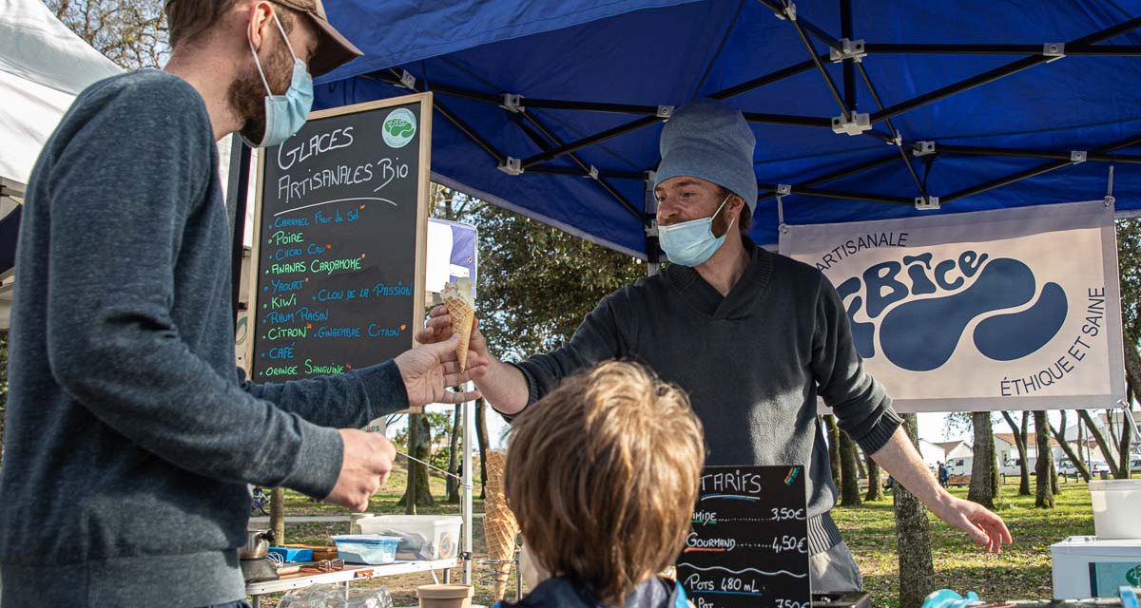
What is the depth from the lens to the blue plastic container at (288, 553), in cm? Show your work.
Edge pixels: (268, 554), (313, 555)
Physical size across the view ≈ 22.0 cm
Size in the image = √((313 - 268)² + (555 - 554)²) = 45 px
Focal length ≈ 890 px
Depth = focal length · physical size / size in the image = 890 · 22.0 / 45 = 435.1 cm
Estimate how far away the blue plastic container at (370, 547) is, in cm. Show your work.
Edge pixels: (331, 539), (401, 541)
Physical size across the view ≈ 34.9 cm
Size in the image = √((401 - 331)² + (541 - 539)²) = 70 px
Depth = focal length · physical size / size in the image = 890 · 34.9 / 70 = 443.7 cm
